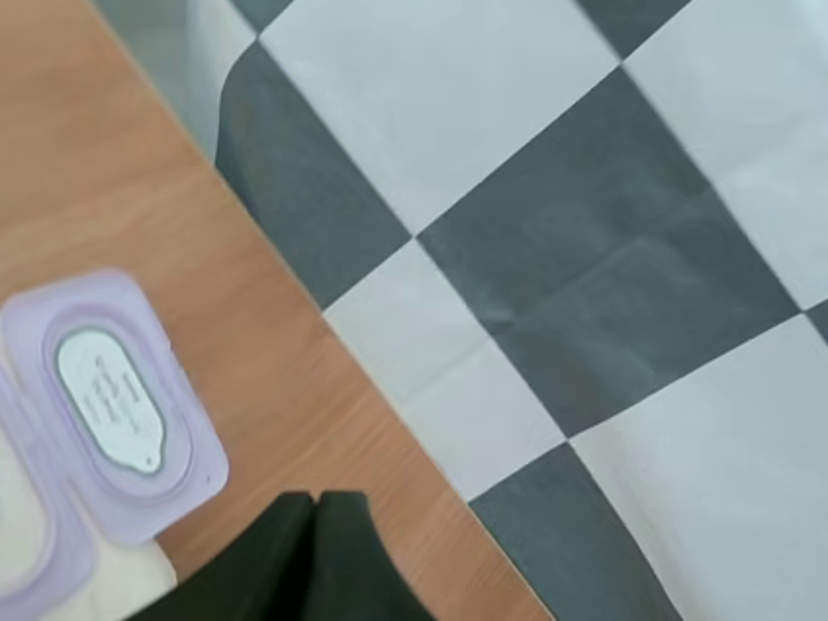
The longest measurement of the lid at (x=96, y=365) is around 11.0 centimetres.
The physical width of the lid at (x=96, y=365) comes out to 6.2 centimetres.
